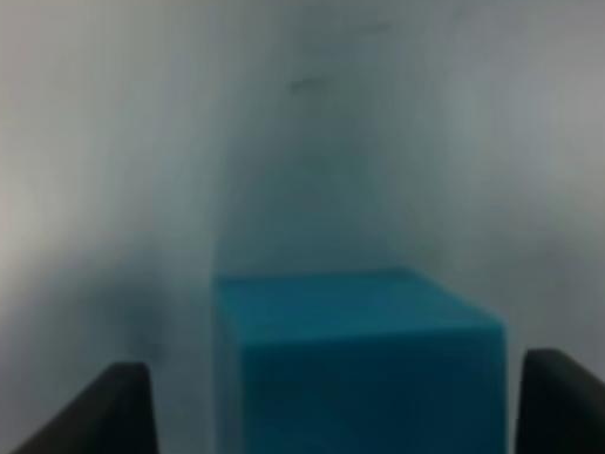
(1) What distance is there between the spot at pixel (x=592, y=309) and the spot at pixel (x=129, y=278) in inches? Round it.
Solution: 4 inches
(2) From where this photo was taken, how far away is the spot at pixel (x=592, y=309) in inches? Round it.
Solution: 6 inches
(3) How far is the spot at pixel (x=556, y=314) from the spot at pixel (x=120, y=327) in inches? Round it.
Solution: 3 inches
(4) Distance of the spot at pixel (x=571, y=272) from the lens in inches? Round it.
Solution: 6 inches
(5) distance from camera to the spot at pixel (x=120, y=327) in inches? Round it.
Solution: 5 inches
